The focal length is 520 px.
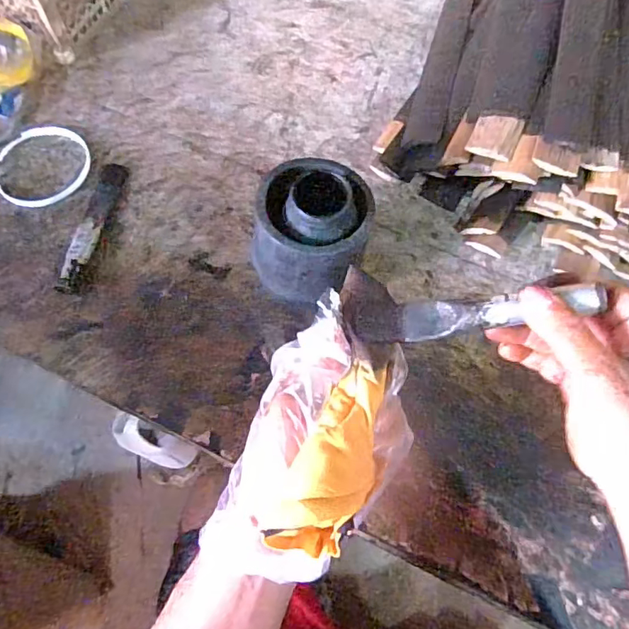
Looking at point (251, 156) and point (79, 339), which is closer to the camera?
point (79, 339)

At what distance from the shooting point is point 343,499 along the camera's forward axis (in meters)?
0.28

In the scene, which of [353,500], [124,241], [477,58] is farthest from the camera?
[477,58]

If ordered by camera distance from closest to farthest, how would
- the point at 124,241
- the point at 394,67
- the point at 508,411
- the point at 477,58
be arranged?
1. the point at 508,411
2. the point at 124,241
3. the point at 477,58
4. the point at 394,67

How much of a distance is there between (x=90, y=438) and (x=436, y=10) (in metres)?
0.92

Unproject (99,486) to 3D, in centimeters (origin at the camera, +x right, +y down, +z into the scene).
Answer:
(-40.0, 32.1, 96.1)

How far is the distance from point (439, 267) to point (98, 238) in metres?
0.35

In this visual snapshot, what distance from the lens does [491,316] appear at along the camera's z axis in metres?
0.31

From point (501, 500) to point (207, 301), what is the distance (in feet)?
1.06

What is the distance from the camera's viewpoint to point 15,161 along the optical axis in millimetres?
571

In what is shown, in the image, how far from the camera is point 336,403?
31.5 centimetres

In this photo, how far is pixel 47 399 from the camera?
3.286 ft

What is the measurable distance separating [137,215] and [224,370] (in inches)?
7.70

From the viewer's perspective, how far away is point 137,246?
0.53 metres

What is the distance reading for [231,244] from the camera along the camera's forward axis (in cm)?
54.1

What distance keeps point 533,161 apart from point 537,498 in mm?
303

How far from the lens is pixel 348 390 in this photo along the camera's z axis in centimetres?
32.1

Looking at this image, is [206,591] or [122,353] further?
[122,353]

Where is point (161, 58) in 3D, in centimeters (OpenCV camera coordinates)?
(-19.1, -31.6, 64.0)

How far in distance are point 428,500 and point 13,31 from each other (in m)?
0.70

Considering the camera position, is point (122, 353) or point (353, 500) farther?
point (122, 353)

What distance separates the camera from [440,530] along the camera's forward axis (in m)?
0.44

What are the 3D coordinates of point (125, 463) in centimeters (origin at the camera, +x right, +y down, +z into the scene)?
(-35.5, 27.9, 96.7)
